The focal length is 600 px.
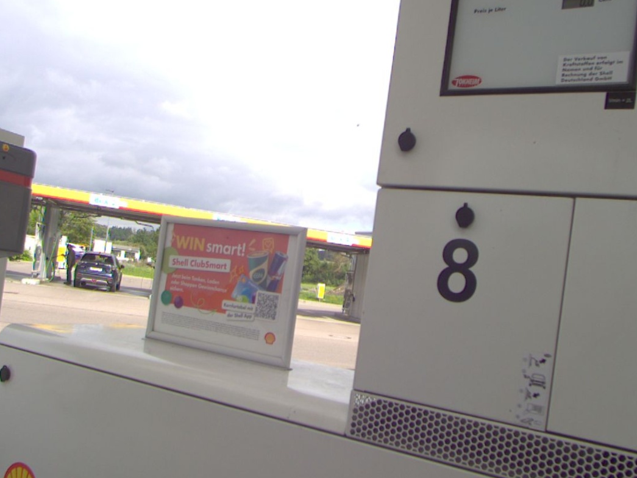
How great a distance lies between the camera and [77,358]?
8488 mm

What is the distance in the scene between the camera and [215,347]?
13.4 meters

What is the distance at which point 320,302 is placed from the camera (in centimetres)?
4425

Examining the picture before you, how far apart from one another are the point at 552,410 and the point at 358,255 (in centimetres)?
1999

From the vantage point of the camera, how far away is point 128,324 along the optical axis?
49.8 ft

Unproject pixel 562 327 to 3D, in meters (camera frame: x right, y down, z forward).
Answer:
(11.03, 3.87, 27.33)

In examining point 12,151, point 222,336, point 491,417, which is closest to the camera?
point 12,151

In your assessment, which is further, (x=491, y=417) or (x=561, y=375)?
(x=561, y=375)

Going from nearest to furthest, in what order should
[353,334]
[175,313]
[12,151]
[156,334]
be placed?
[12,151] < [156,334] < [175,313] < [353,334]

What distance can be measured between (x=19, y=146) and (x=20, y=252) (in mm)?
455

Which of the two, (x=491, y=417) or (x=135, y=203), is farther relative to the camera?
(x=135, y=203)

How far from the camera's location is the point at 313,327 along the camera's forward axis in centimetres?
2262

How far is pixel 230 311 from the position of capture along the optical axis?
2339 cm

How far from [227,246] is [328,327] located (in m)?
22.0

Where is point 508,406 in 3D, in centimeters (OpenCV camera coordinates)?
(321, 274, 1011)

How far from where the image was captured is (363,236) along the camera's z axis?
89.0 ft

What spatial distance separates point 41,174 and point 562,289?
28.4 metres

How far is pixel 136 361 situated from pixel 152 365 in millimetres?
228

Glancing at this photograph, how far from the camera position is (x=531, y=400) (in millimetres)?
10601

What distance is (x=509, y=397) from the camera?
10397 millimetres

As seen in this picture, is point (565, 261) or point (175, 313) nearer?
point (175, 313)

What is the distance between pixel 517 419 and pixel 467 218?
2452 cm

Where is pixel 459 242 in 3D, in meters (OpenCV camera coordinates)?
(6.12, 0.17, 26.39)
